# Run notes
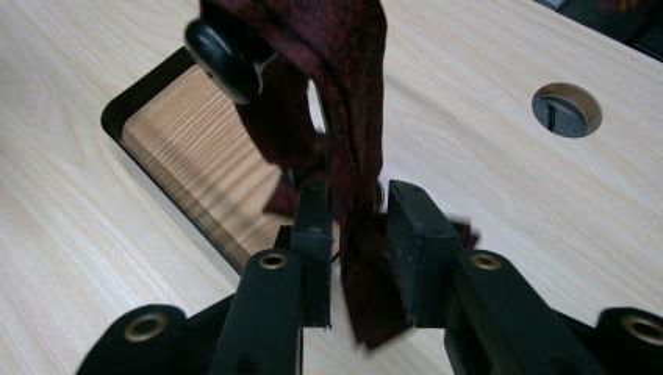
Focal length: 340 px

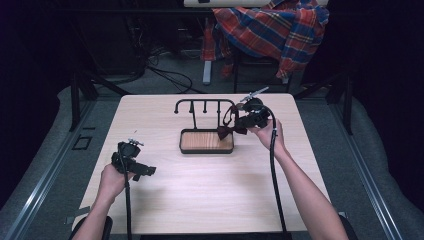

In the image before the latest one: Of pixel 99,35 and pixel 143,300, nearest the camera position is pixel 143,300.
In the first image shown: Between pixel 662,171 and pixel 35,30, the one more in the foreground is pixel 662,171.
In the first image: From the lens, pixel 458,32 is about 29cm away.
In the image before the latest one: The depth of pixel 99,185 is 26cm.
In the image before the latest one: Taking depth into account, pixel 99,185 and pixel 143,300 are 10cm apart.
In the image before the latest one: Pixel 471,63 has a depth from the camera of 28cm.
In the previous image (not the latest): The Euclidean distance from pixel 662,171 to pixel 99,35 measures 47cm.
